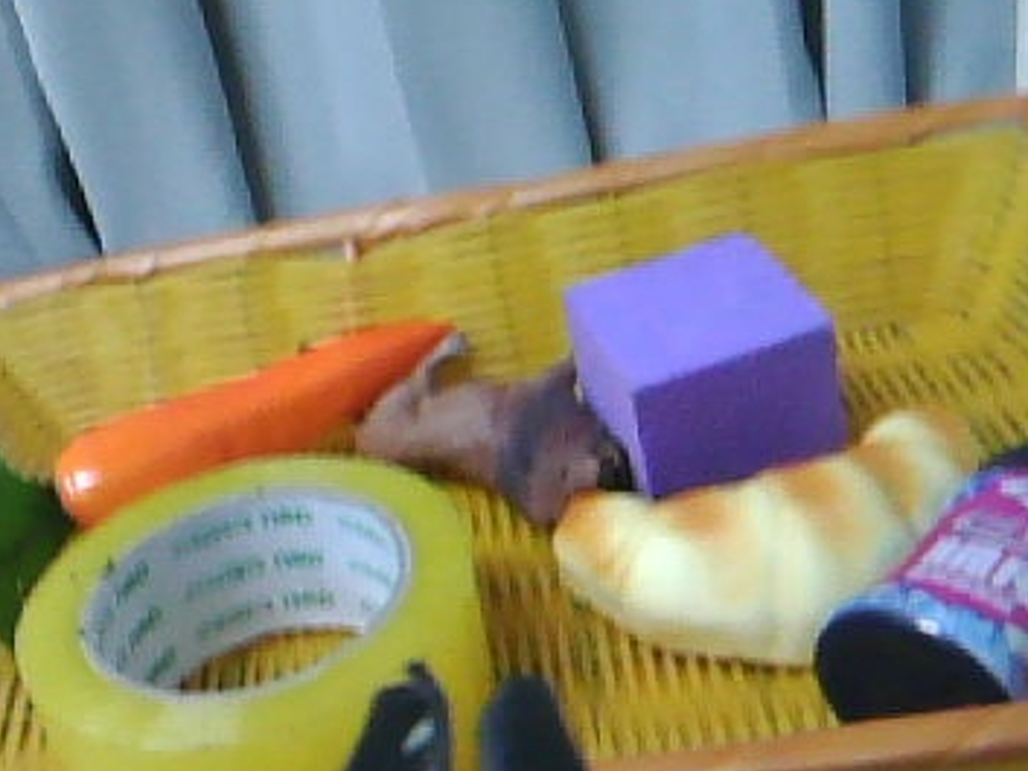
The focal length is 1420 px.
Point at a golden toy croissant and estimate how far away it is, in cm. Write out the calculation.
Pixel: (770, 554)
Opposite edges: (756, 476), (808, 664)
Size in the image = sqrt((808 - 756)^2 + (664 - 476)^2) = 195 px
True size: about 4.7 cm
Distance = focal length * true size / size in the image = 1420 * 4.7 / 195 = 34.2 cm
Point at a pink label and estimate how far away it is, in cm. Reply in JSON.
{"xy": [1000, 580], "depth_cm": 29.3}
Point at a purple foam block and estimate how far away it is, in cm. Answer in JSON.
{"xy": [697, 362], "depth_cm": 37.6}
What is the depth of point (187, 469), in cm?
43.5
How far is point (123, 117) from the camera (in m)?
0.647
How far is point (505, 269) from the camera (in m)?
0.488
